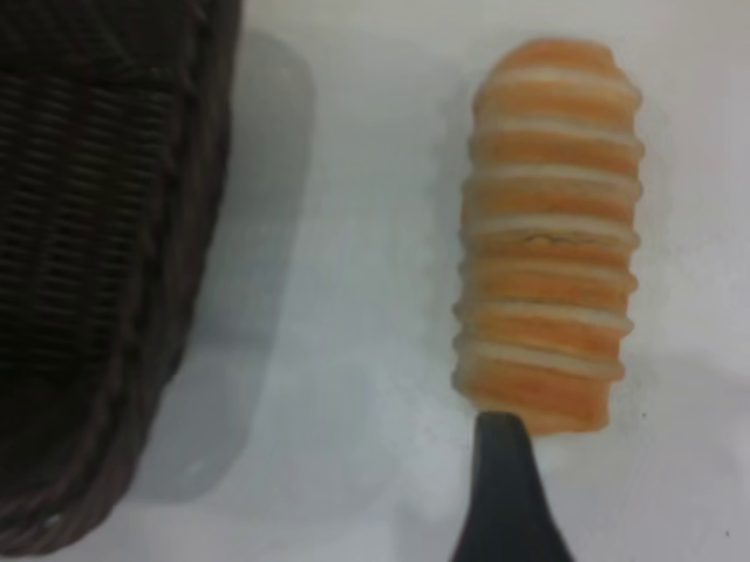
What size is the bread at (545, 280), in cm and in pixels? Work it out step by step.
Physical size ≈ 15.0 cm
Edges: (536, 435), (561, 40)
Apparent size = √((561 − 536)² + (435 − 40)²) = 396 px
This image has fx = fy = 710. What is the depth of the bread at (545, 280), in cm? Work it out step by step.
Distance = focal length × physical size / apparent size = 710 × 15.0 / 396 = 26.9 cm
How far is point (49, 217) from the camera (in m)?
0.300
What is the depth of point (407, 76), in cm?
30.8
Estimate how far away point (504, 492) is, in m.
0.096
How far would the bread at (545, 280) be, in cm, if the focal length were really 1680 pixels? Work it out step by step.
Distance = focal length × physical size / apparent size = 1680 × 15.0 / 396 = 63.6 cm
